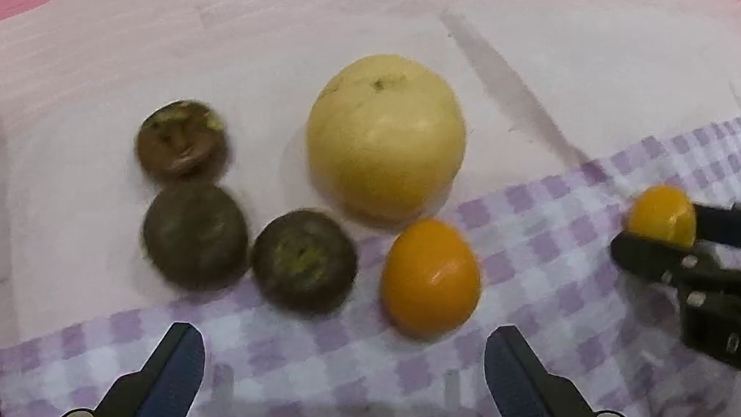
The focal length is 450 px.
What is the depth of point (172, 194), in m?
0.152
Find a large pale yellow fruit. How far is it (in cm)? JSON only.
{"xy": [387, 131], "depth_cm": 15.4}
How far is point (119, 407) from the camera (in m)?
0.075
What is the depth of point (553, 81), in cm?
22.9
